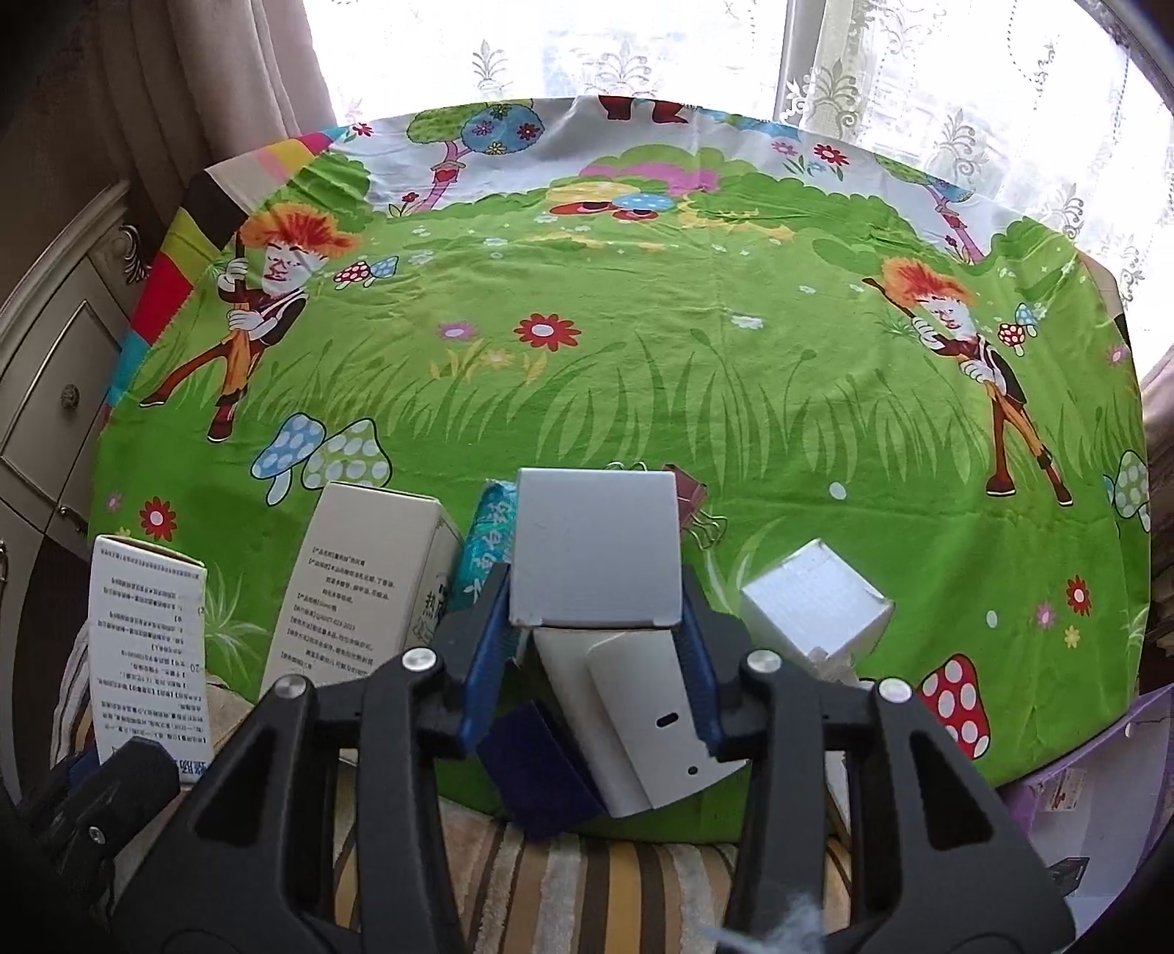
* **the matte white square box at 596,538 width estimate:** 3.9 cm
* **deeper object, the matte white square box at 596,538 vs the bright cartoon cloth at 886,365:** the bright cartoon cloth
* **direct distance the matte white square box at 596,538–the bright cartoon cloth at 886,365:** 25.5 cm
